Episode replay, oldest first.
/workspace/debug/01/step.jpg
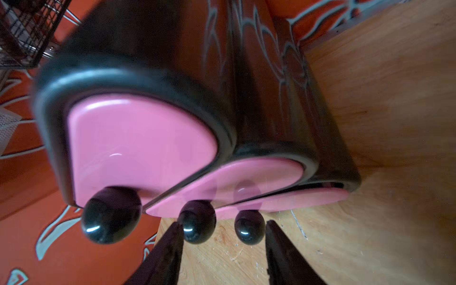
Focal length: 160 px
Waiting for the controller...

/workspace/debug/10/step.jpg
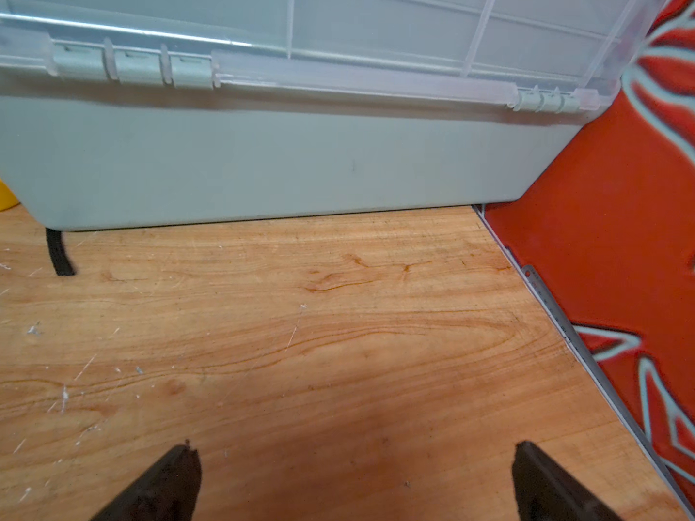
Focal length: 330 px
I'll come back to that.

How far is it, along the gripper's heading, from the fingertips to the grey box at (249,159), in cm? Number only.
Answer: 14.6
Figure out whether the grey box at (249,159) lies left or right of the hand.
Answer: left
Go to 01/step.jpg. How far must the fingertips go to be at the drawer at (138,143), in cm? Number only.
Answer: 6.9
